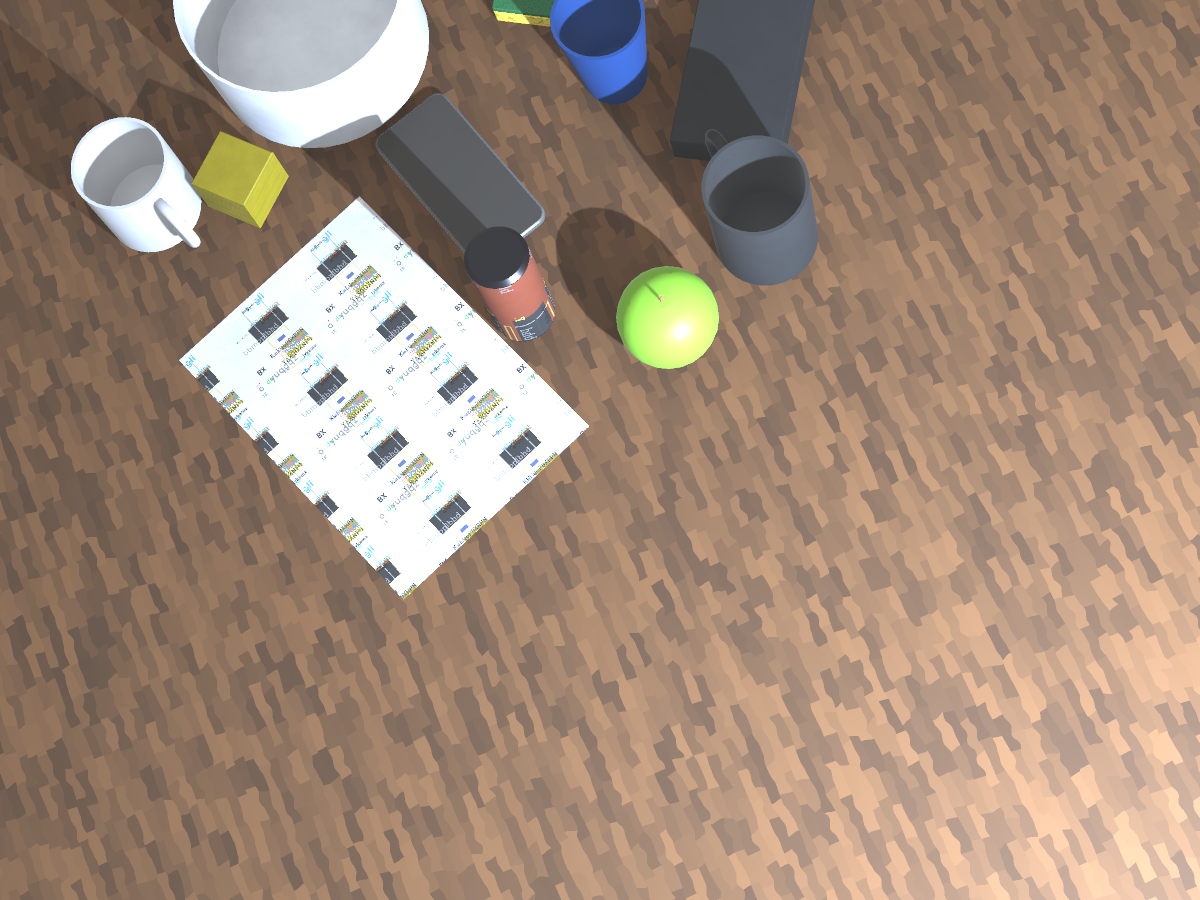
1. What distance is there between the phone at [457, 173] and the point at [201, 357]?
About 0.27 m.
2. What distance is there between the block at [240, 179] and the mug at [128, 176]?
About 0.13 m.
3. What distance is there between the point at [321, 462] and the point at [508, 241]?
About 0.26 m.
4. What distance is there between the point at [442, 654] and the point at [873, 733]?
About 0.35 m.
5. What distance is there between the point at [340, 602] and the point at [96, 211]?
About 0.39 m.
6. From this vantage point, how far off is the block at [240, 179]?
About 2.15 m.
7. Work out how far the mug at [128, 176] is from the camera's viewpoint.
About 2.22 m.
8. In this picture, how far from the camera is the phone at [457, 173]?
About 2.17 m.
